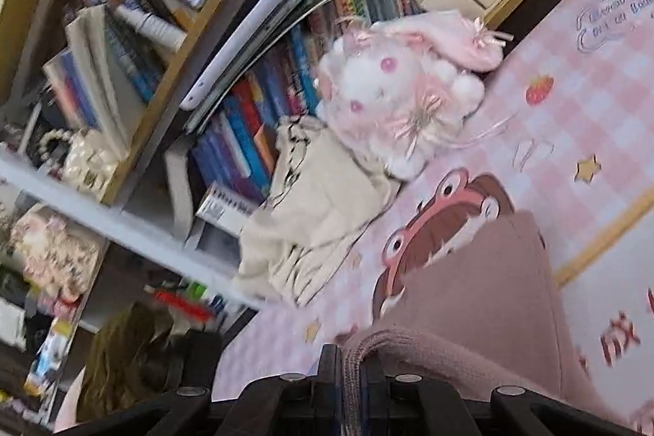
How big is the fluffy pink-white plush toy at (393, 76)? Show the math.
True span: about 17.0 cm
Endpoints: (335, 41), (464, 118)
Apparent span = sqrt((464 - 335)^2 + (118 - 41)^2) = 150 px
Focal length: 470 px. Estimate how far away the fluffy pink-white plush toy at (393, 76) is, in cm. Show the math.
Depth = focal length * true span / apparent span = 470 * 17.0 / 150 = 53.3 cm
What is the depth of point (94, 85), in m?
0.510
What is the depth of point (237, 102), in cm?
66.6
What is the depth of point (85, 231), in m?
0.744
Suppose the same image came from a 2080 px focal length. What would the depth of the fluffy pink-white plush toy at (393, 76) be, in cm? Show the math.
Depth = focal length * true span / apparent span = 2080 * 17.0 / 150 = 235.7 cm
